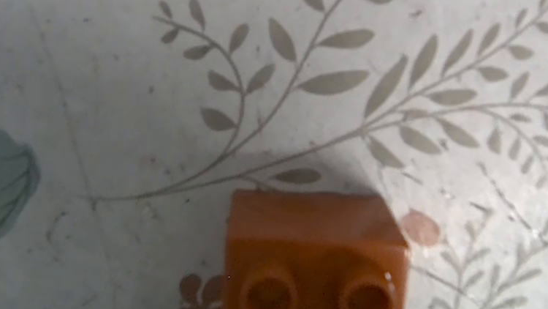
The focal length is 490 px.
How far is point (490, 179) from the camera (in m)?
0.101
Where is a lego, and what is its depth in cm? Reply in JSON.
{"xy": [315, 250], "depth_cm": 8.0}
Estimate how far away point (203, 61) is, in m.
0.095
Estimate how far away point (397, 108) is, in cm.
9.8
